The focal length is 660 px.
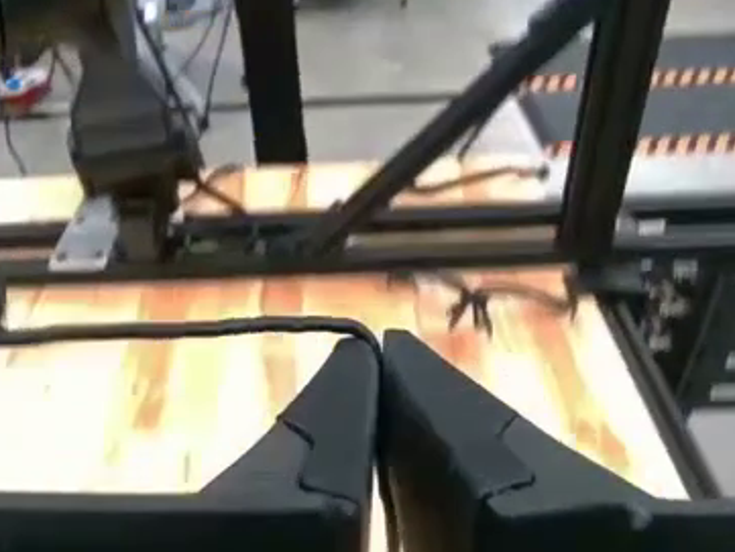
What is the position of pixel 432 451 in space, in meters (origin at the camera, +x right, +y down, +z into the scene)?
(0.007, 0.020, 0.077)

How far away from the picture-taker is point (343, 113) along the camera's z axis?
7.981 feet

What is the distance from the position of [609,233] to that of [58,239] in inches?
18.49

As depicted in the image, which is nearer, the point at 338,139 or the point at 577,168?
the point at 577,168

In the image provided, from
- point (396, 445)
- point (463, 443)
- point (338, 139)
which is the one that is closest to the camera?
point (463, 443)

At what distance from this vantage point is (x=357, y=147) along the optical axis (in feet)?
7.328

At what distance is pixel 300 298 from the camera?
0.533 m

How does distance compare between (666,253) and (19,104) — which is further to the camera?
(19,104)

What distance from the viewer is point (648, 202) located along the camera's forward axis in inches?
23.15

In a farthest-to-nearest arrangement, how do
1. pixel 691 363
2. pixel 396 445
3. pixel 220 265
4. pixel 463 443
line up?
pixel 691 363, pixel 220 265, pixel 396 445, pixel 463 443

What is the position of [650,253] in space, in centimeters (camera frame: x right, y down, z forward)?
(22.9, -1.9, 55.2)

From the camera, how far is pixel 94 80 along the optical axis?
1.495ft

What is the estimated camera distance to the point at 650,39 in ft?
1.429

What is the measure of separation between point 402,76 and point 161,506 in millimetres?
2783

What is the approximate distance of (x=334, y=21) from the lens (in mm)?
3215

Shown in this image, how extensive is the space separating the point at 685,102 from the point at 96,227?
7.907ft

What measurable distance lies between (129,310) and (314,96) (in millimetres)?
2155

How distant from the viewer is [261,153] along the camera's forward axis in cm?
96.2

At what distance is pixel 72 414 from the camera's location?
0.443 m

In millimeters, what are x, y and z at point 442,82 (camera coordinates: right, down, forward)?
(295, -769, 2620)

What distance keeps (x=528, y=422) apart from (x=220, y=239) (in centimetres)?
51.5

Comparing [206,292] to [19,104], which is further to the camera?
[19,104]

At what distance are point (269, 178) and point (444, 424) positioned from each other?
622 mm
